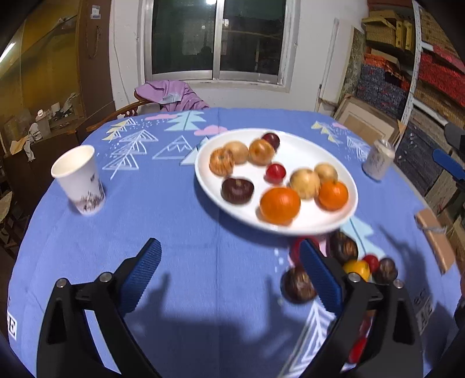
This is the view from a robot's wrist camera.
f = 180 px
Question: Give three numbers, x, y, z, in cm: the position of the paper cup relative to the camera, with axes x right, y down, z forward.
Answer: (-18.8, 0.1, 18.6)

